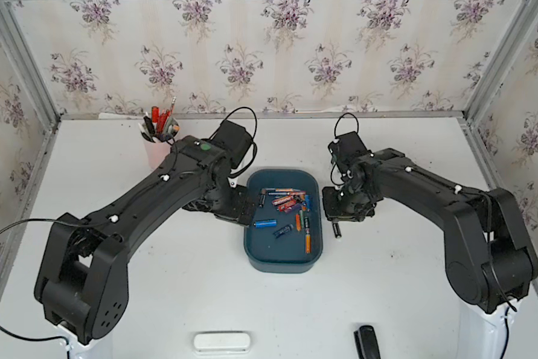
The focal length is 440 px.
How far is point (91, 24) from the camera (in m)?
1.05
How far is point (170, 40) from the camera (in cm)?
108.9
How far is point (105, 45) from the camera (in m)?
1.10
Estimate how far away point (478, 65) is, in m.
1.16
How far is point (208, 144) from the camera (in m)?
0.67
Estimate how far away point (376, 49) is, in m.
1.14
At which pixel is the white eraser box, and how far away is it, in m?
(214, 342), 0.809 m
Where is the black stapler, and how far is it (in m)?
(368, 350), 0.807 m
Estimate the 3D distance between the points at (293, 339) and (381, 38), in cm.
73.8
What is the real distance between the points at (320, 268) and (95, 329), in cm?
55.2
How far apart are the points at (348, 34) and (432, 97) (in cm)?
34.3
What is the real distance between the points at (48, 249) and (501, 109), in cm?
113.8
